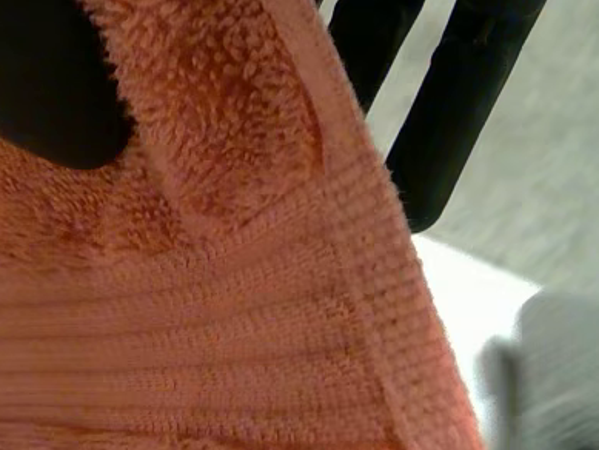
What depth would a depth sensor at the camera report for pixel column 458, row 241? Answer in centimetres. 59.7 centimeters
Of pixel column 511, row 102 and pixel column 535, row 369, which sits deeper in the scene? pixel column 511, row 102
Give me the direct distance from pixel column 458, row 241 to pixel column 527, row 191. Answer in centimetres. 7.5 centimeters
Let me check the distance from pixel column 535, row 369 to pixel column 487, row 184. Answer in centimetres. 33.3 centimeters
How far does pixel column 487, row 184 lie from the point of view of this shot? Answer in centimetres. 57.9 centimeters
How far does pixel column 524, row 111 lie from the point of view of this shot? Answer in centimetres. 55.7 centimeters
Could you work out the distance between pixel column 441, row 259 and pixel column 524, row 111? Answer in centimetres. 15.0 centimeters
